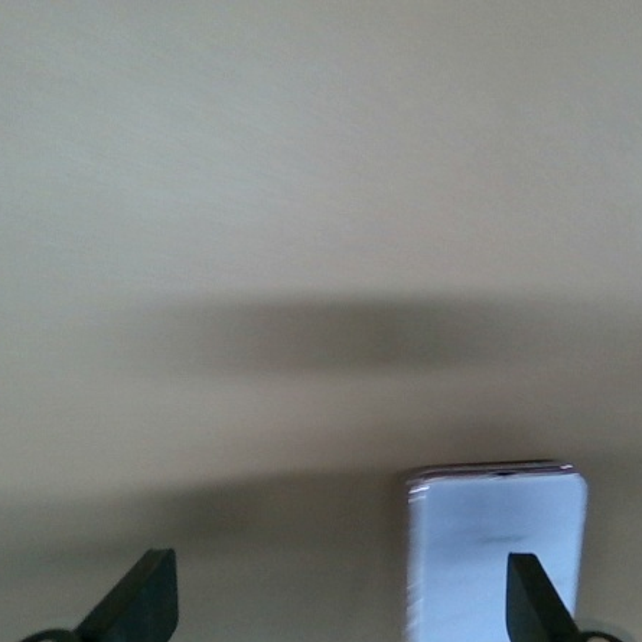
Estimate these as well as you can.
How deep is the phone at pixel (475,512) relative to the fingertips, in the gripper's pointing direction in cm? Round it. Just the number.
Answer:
6
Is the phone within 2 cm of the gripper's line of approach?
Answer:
nope
